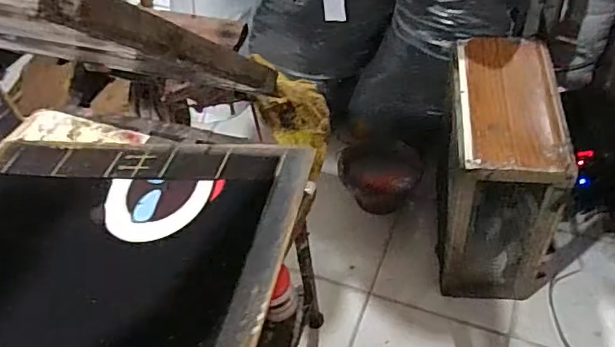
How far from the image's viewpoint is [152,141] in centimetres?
99.2

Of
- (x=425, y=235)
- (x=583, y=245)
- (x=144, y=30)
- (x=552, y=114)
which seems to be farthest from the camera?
(x=425, y=235)

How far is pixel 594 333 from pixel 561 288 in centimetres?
14.4

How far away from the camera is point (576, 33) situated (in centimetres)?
191.2

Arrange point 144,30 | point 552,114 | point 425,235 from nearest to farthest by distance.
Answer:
1. point 144,30
2. point 552,114
3. point 425,235

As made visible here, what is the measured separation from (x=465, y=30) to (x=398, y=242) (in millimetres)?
756

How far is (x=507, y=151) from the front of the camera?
1136 mm

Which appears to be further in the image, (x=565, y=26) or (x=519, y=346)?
(x=565, y=26)

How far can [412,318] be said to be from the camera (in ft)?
5.034

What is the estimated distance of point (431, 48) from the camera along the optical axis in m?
1.575

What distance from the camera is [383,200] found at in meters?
1.702

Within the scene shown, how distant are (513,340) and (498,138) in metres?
0.641

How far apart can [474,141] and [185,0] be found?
117.6cm

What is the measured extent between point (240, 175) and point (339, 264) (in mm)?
874

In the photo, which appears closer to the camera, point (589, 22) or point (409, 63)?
point (409, 63)

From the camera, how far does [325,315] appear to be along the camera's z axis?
1558mm

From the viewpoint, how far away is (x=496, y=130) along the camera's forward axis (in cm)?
119.6

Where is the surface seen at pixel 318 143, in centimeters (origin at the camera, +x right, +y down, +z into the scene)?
(2.1, -5.7, 100.2)

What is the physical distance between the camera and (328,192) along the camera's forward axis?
1.728 metres

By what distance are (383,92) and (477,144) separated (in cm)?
67.2

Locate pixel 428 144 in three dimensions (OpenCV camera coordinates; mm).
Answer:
(397, -94, 1732)

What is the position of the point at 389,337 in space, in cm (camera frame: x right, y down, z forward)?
(23.0, 45.5, 147.9)

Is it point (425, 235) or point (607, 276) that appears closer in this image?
point (607, 276)
